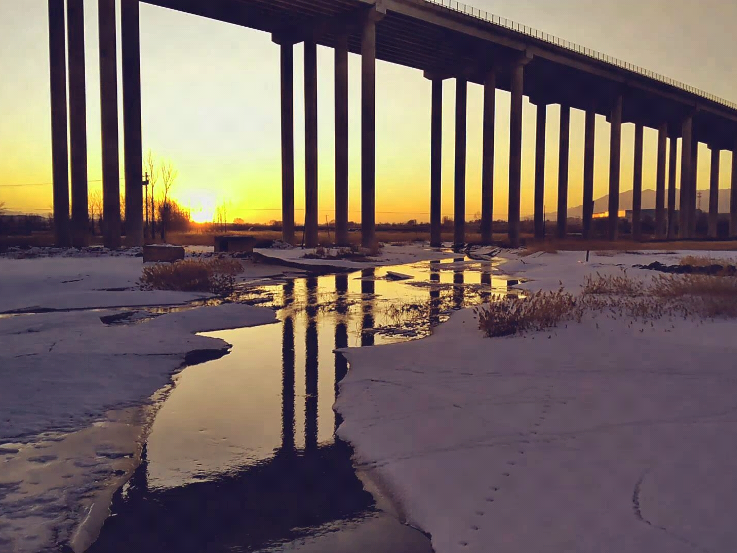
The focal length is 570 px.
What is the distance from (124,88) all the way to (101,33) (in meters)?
3.02

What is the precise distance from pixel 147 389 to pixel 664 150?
7307 centimetres

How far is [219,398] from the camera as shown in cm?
718

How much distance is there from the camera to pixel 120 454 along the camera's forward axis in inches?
211

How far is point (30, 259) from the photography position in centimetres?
2722

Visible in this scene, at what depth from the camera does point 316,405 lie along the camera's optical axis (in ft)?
22.5

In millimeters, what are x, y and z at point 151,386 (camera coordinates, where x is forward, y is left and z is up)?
(7801, 2908, -1477)

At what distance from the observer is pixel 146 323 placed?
12.1 m

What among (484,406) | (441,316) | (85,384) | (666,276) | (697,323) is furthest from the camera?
(666,276)

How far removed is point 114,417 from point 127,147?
30.9m

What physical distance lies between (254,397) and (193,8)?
39.5 m

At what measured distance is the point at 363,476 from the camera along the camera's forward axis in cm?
481

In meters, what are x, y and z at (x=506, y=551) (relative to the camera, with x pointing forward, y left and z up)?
(3.38, -0.83, -1.65)

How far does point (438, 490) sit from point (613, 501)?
125cm

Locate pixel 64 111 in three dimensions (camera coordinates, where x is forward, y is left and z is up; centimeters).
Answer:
(3335, 1727, 938)

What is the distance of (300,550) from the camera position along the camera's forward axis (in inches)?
143

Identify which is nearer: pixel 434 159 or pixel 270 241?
pixel 270 241

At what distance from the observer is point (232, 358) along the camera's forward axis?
9.55 meters

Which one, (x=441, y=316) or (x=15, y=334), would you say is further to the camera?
(x=441, y=316)

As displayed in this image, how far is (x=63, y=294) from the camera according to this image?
16.6 metres

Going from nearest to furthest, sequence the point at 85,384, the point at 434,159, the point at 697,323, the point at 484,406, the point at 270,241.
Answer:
1. the point at 484,406
2. the point at 85,384
3. the point at 697,323
4. the point at 270,241
5. the point at 434,159

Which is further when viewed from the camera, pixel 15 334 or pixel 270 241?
pixel 270 241

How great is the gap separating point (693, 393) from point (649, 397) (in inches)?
19.6
